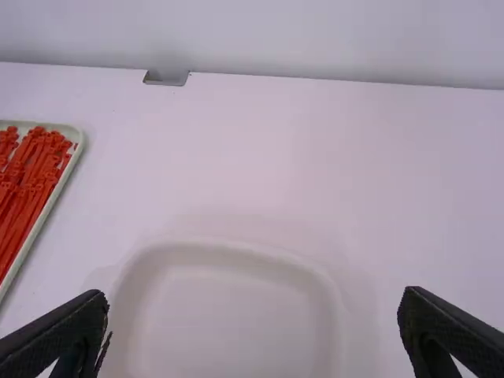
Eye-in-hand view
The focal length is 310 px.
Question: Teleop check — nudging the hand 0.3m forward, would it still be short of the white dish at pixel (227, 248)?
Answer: Nope.

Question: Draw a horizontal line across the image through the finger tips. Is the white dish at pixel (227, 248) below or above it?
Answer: The white dish at pixel (227, 248) appears above the finger tips in the image.

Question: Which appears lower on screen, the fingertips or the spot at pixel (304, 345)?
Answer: In the picture, the spot at pixel (304, 345) appears lower than the fingertips.

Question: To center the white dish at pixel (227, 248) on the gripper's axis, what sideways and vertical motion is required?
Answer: You'd move 2.4cm to the left and 9.1cm down.

